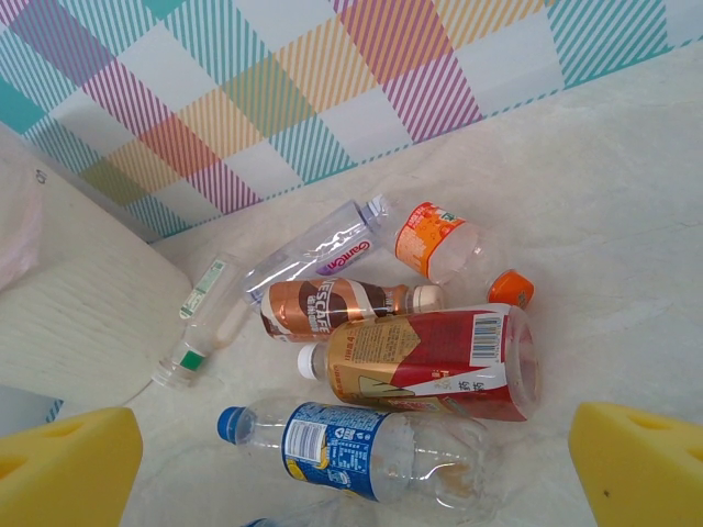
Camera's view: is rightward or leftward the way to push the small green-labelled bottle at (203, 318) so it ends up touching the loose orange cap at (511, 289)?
rightward
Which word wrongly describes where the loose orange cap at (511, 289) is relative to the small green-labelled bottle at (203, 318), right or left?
left
